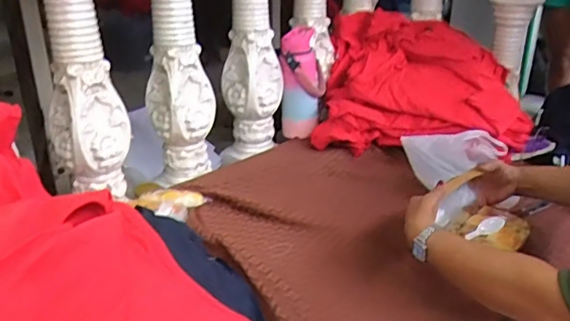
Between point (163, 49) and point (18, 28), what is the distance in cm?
38.8

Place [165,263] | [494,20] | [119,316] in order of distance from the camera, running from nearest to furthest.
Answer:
1. [119,316]
2. [165,263]
3. [494,20]

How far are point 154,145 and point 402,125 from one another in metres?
0.616

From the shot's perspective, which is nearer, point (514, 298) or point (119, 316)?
point (119, 316)

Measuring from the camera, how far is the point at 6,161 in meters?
0.684

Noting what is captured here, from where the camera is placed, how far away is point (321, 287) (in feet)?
2.607

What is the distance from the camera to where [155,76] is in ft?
3.470

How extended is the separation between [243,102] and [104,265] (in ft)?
2.660

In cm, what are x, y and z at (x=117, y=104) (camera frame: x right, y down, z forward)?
(-30.3, -10.1, 94.5)

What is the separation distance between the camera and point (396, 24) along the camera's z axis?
4.395 ft

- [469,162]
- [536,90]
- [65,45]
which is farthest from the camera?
[536,90]

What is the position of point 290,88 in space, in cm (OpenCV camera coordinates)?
(1.3, -17.1, 124.0)

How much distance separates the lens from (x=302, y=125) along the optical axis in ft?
4.184

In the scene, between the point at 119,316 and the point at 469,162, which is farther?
the point at 469,162

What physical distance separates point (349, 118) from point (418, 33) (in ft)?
1.219

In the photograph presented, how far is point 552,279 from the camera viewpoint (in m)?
0.603

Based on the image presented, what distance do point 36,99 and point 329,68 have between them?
720 millimetres

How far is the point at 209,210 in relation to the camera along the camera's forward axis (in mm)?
1002

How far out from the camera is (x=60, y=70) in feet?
2.925

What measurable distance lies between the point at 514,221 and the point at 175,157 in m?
0.668

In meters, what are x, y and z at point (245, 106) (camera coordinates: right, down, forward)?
(-0.091, -0.124, 1.194)

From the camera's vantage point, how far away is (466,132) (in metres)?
1.100

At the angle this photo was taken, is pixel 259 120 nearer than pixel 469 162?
No
